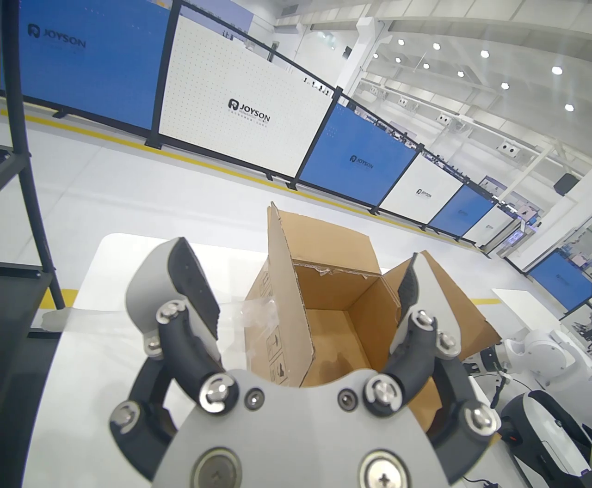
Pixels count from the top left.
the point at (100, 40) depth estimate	1.48 m.
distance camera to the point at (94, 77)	1.61 m.
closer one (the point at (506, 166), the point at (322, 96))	The point at (322, 96).
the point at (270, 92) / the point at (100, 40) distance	1.35 m.
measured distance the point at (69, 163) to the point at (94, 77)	0.79 m.
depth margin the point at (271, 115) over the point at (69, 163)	0.71 m.
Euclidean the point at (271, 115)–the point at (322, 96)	0.53 m.
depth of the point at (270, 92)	2.01 m.
